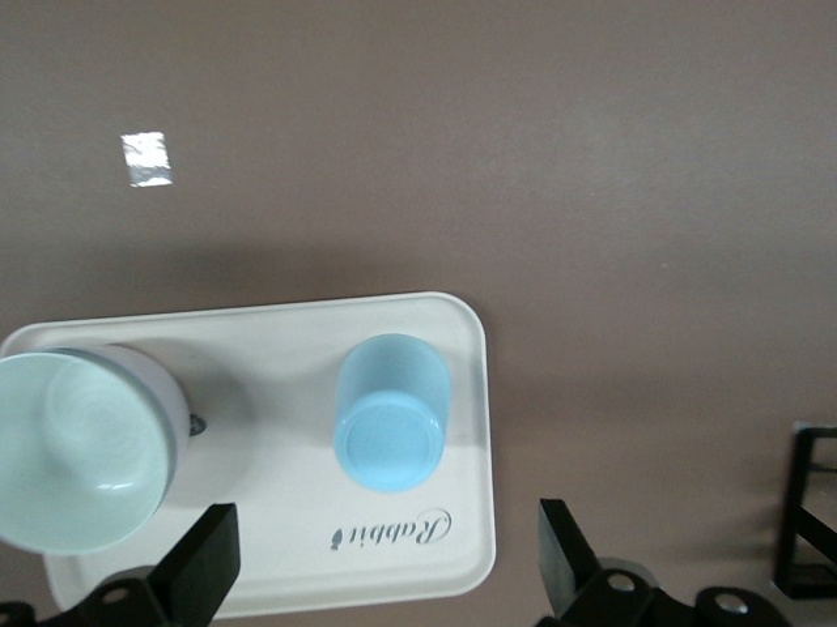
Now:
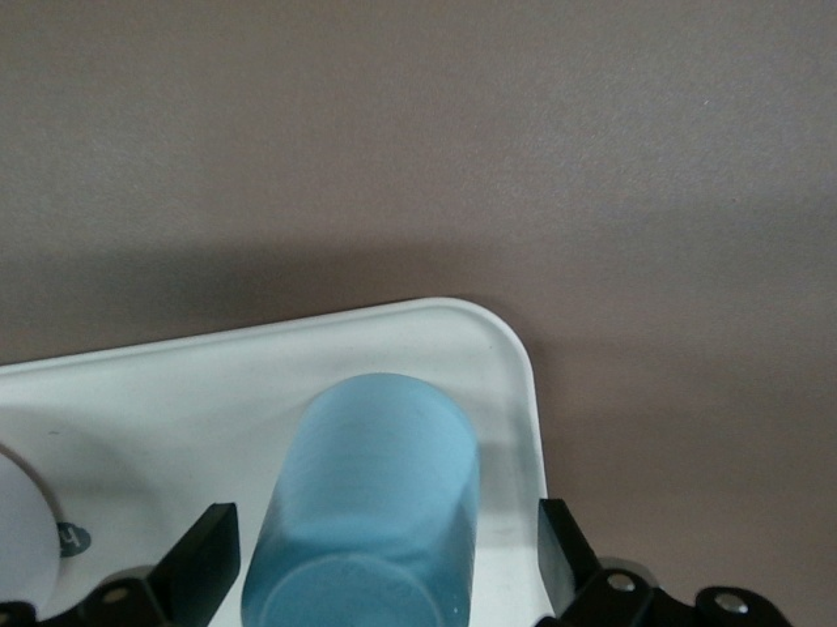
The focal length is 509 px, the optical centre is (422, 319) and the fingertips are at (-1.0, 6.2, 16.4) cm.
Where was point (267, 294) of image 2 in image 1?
[330, 281]
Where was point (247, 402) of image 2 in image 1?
[313, 346]
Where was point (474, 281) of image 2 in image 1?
[456, 284]
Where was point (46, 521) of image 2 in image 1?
[187, 409]
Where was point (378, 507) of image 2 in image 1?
[404, 388]
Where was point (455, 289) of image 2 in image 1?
[445, 287]
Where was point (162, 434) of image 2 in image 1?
[260, 362]
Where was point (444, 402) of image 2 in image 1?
[433, 353]
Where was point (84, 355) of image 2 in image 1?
[215, 310]
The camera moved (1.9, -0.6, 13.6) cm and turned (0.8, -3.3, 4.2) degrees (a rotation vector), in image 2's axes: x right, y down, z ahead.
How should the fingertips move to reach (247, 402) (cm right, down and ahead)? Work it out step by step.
In image 1: (313, 346)
Lens distortion: small
Corrected for the turn = (313, 346) rotated by (-0.8, 3.3, -4.2) degrees = (346, 360)
Parallax in x = 346 − 247 = 99 px
Pixels from centre = 346 − 422 = -76 px
Depth = (focal length × move right − pixels from centre × move ahead) / parallax = (509 × 1.9 − (-76) × 13.6) / 99 = (967.1 − (-1033.6)) / 99 = 2000.7 / 99 = 20.2 cm
Right of the camera = (x − centre x) × depth / focal length = (247 − 422) × 20.2 / 509 = -6.9 cm
Down from the camera = (y − centre y) × depth / focal length = (402 − 319) × 20.2 / 509 = 3.3 cm
From the fingertips = (right, down, depth) − fingertips = (-6.9, 3.3, 20.2) − (-1.0, 6.2, 16.4) = (-5.9, -2.9, 3.8) cm
Between the fingers? no
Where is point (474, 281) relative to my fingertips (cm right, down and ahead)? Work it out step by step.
In image 1: (456, 284)
Lens distortion: small
Corrected for the turn = (456, 284) rotated by (-0.8, 3.3, -4.2) degrees = (483, 287)
Parallax in x = 483 − 474 = 9 px, too small to triangulate
Estimated depth ≈ 19.1 cm
Right of the camera = (x − centre x) × depth / focal length = (474 − 422) × 19.1 / 509 = 2.0 cm
Down from the camera = (y − centre y) × depth / focal length = (281 − 319) × 19.1 / 509 = -1.4 cm
From the fingertips = (right, down, depth) − fingertips = (2.0, -1.4, 19.1) − (-1.0, 6.2, 16.4) = (3.0, -7.6, 2.7) cm
Between the fingers? no
